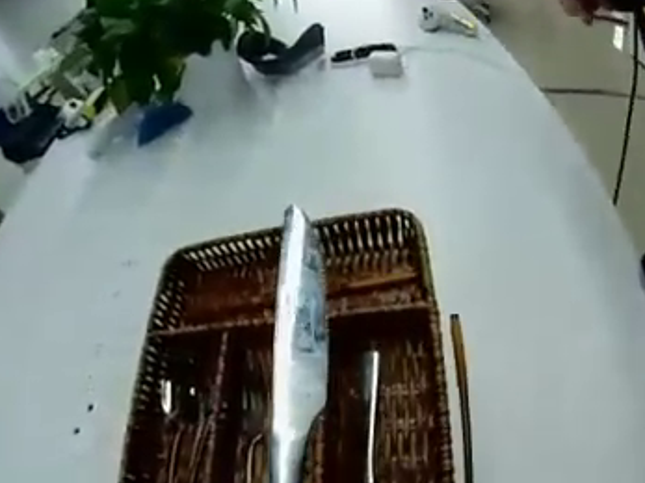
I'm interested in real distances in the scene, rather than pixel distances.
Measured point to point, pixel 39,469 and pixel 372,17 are 40.7 in apart.
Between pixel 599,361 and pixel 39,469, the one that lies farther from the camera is pixel 39,469.
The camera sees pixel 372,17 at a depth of 31.9 in.
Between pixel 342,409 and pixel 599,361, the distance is 8.9 in.
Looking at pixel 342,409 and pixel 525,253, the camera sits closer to pixel 342,409.
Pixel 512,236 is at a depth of 14.1 in.
